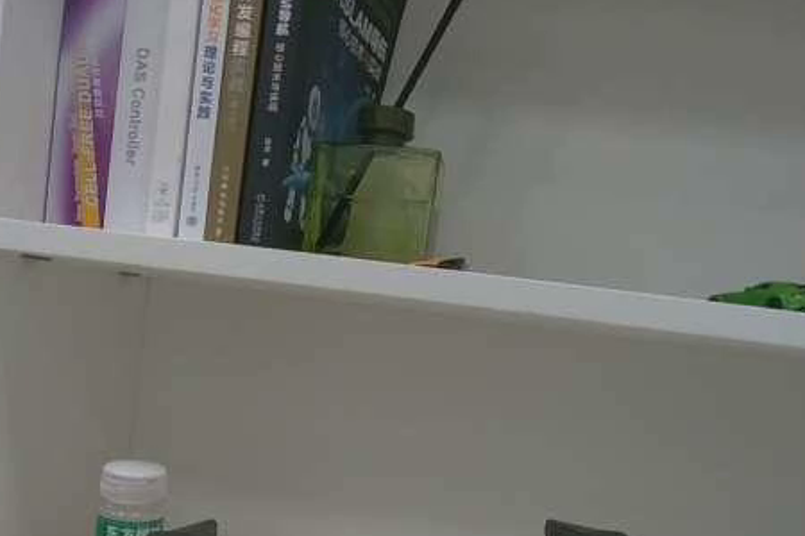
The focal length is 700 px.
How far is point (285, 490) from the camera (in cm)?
63.7
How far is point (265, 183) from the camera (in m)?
0.439
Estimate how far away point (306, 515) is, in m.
0.636
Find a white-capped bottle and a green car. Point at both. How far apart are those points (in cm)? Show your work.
White-capped bottle: at (135, 486), depth ≈ 43.0 cm
Green car: at (775, 295), depth ≈ 41.9 cm
Difference across the image ≈ 40.5 cm
Depth difference = 43.0 − 41.9 = 1.1 cm
Distance = √(difference across the image² + depth difference²) = √(40.5² + 1.1²) = 40.5 cm
